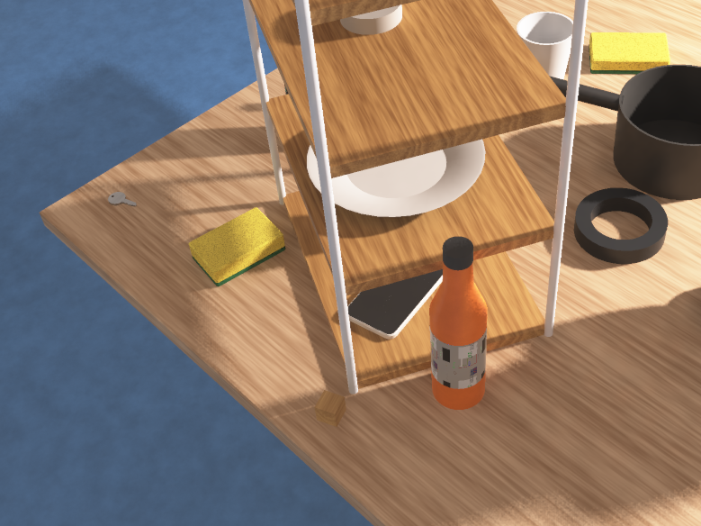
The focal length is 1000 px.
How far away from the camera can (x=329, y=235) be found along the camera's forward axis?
0.95 meters

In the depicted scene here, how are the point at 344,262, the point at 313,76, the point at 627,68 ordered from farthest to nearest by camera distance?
the point at 627,68
the point at 344,262
the point at 313,76

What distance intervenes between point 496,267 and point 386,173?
8.26 inches

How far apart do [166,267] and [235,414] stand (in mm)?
934

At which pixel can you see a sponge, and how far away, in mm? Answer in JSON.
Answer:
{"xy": [627, 52], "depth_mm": 1498}

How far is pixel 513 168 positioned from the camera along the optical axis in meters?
1.12

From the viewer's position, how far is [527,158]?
1.39 m

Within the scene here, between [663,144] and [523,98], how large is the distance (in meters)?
0.39

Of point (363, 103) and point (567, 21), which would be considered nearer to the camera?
point (363, 103)

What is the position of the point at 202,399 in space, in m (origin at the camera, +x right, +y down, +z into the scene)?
(-0.328, 0.303, 2.216)

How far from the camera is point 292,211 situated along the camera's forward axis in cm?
133.9

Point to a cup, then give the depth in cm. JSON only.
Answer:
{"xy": [548, 32], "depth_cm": 147.6}

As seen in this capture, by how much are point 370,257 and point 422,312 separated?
0.591 feet

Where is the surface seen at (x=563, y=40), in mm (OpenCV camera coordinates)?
(300, -312, 1406)

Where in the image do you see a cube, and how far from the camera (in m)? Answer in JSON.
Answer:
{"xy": [330, 408], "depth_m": 1.101}

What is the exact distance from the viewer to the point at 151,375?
227.4 cm

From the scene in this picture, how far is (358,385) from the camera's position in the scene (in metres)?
1.14

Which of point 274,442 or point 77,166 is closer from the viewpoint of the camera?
point 274,442

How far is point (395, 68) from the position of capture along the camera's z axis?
99.6cm

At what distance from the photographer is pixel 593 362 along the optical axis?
1146 millimetres
